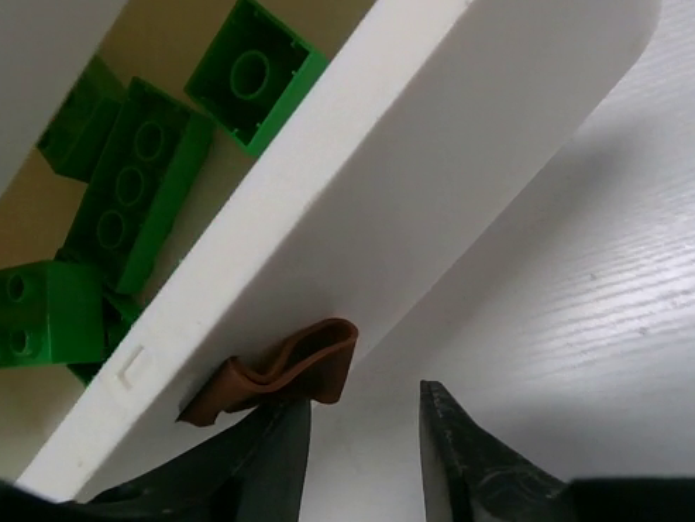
Operator: If you nudge a selection box from the lego at (41, 306) to the green brick at (257, 71) on this image using arrow keys, do you press right or left?
Robot: Right.
Operator: Quick one, camera's view: which side of the lego at (41, 306) is farther from the gripper, right or left?
Robot: Left.
